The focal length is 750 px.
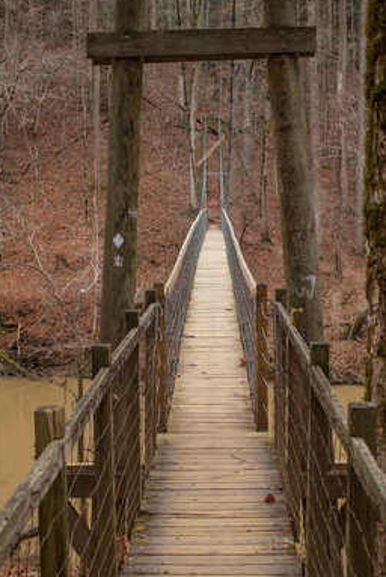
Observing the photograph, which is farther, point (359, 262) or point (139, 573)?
point (359, 262)

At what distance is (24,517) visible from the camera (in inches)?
68.4

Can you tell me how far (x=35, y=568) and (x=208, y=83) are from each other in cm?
2909

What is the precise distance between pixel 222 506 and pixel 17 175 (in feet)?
74.7

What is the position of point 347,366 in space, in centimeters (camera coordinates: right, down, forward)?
(299, 152, 1447)

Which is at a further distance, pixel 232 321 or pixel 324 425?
pixel 232 321

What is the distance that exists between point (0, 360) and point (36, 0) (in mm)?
19204

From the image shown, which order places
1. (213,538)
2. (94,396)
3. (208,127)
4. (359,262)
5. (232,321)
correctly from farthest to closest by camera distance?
(208,127) > (359,262) > (232,321) > (213,538) > (94,396)

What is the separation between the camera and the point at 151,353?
556 cm

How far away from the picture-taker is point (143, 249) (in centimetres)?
2093

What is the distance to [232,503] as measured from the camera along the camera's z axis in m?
4.47

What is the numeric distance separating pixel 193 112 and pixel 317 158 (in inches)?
260

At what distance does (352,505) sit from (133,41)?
4.27m

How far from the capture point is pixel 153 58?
18.6 ft

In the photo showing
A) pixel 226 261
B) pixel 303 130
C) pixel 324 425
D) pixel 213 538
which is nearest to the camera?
pixel 324 425

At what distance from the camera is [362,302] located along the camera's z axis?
1756 cm

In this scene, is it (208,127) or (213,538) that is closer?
(213,538)

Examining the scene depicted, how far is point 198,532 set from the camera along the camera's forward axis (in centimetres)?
407

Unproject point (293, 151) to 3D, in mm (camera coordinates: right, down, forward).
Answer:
(744, -1018, 5533)

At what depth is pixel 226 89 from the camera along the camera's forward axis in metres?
32.6

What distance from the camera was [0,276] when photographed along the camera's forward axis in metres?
19.1

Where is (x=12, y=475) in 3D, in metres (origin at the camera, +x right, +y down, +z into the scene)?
(-2.50, 2.59, 10.40)

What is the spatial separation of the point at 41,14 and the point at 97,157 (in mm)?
8413
